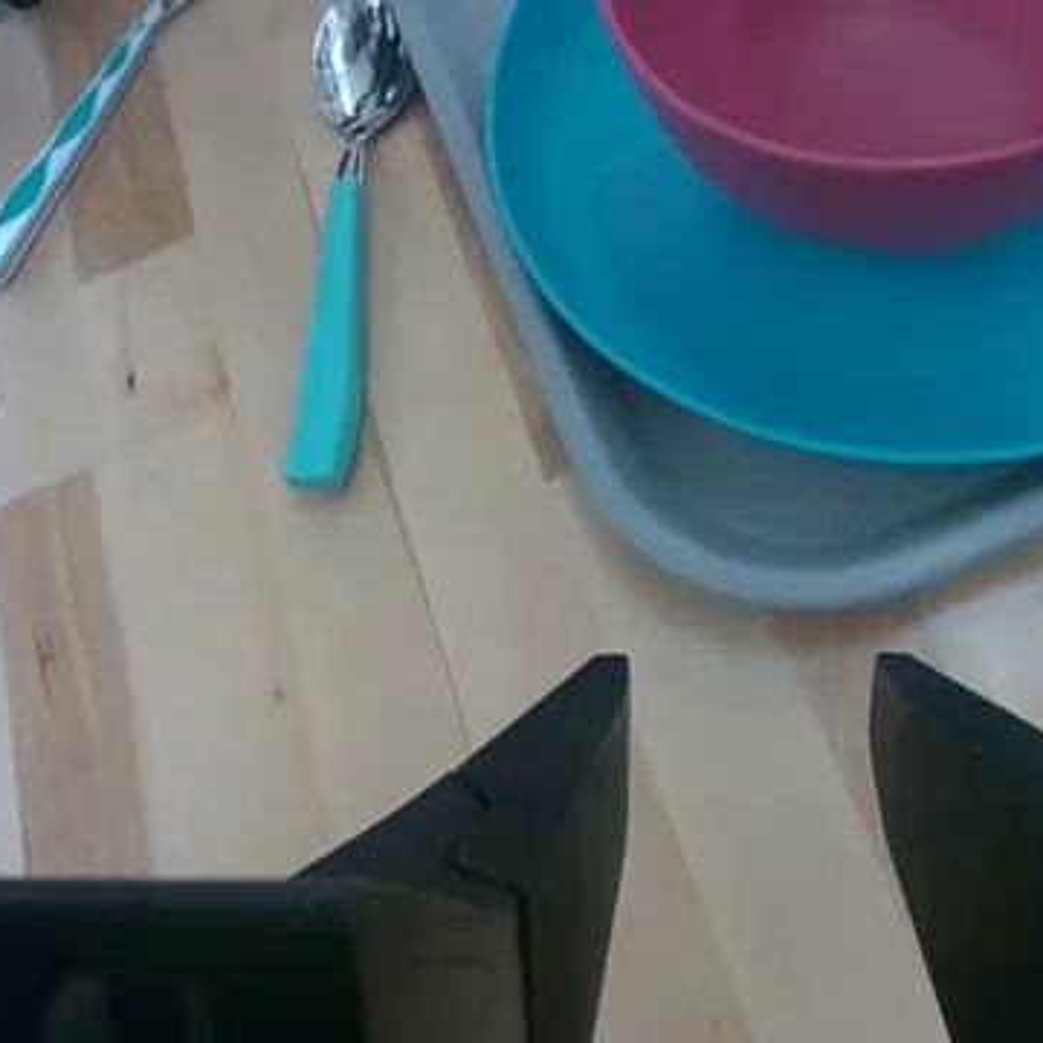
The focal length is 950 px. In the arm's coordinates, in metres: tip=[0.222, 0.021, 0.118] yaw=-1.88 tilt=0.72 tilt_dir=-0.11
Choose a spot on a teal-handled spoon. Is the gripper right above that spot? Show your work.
Teal-handled spoon: at (334, 265)
Spot straight below the gripper: (799, 787)
Offset right in the image ≈ -0.141 m
Offset up in the image ≈ 0.163 m
Image right, in the arm's axes = (cos(yaw), sin(yaw)) = (cos(-1.88), sin(-1.88)) = (-0.304, -0.953)
Image up, in the arm's axes = (-sin(yaw), cos(yaw)) = (0.953, -0.304)
Move = offset right × image right + offset up × image up = -0.141 × (-0.304, -0.953) + 0.163 × (0.953, -0.304) = (0.198, 0.085) m
Goal = tip + move = (0.222, 0.021) + (0.198, 0.085) = (0.420, 0.106) m
Distance to move = √(0.198² + 0.085²) = 0.215 m
Lined up (within 0.02 m)? 0.215 ≥ 0.02, so no
